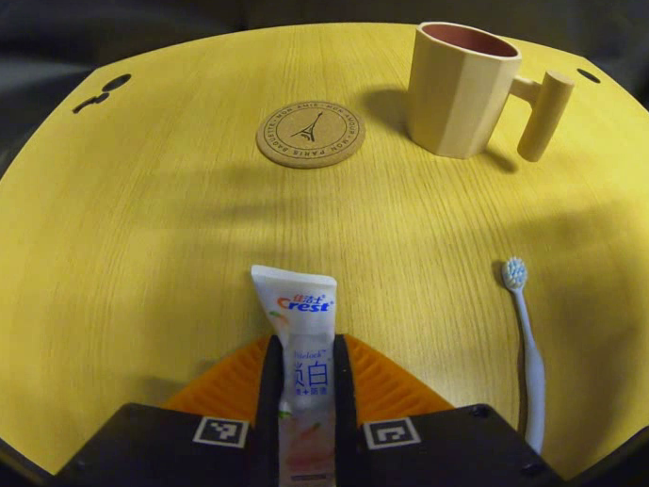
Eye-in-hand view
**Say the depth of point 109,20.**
27cm.

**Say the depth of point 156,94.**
29cm.

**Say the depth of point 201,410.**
8cm.

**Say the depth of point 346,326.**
16cm.

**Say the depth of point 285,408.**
11cm.

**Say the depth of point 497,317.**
16cm.

